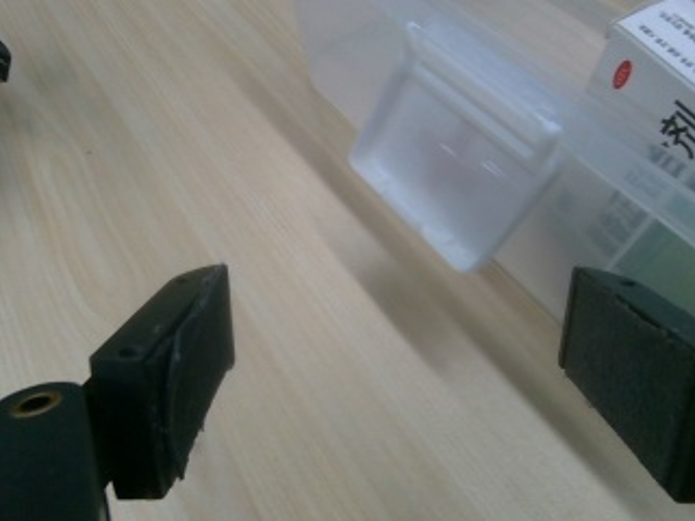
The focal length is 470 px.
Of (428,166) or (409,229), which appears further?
(409,229)

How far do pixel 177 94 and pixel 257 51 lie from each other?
0.192 ft

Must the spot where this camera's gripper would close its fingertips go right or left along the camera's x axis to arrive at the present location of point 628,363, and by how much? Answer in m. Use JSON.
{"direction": "right", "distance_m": 0.038}

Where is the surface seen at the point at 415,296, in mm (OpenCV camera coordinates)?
(31, 16, 213)

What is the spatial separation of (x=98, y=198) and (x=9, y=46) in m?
0.17

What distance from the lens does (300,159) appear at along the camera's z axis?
25.6 centimetres

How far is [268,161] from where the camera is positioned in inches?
10.13

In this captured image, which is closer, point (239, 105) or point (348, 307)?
point (348, 307)

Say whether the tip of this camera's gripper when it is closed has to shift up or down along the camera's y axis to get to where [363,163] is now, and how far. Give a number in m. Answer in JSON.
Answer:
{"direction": "up", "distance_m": 0.044}

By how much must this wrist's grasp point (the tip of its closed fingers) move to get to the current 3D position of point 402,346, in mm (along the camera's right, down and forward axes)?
(14, 30, 90)

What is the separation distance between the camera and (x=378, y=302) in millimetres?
213

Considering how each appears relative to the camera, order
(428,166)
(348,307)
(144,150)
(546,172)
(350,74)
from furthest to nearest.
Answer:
(144,150) > (350,74) > (348,307) > (428,166) > (546,172)

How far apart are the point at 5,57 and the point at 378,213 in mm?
230

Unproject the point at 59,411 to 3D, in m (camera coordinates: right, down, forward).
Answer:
(-0.037, 0.020, 0.061)

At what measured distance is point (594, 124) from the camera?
124mm

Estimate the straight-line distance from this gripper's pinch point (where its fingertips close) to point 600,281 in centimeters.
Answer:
4.5

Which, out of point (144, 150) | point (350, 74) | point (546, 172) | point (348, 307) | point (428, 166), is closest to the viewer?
point (546, 172)

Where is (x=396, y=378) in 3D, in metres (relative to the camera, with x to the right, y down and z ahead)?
(0.020, 0.049, 0.196)

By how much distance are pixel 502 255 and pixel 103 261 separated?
19.3cm

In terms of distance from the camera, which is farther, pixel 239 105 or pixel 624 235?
pixel 239 105

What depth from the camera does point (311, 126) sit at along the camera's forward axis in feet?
0.88

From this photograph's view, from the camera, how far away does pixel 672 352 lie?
6.9 centimetres

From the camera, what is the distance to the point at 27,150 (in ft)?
0.91

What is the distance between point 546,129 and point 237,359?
151 mm

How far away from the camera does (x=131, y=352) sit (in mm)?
68

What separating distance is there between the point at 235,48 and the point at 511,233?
0.24 meters

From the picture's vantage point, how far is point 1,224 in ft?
0.83
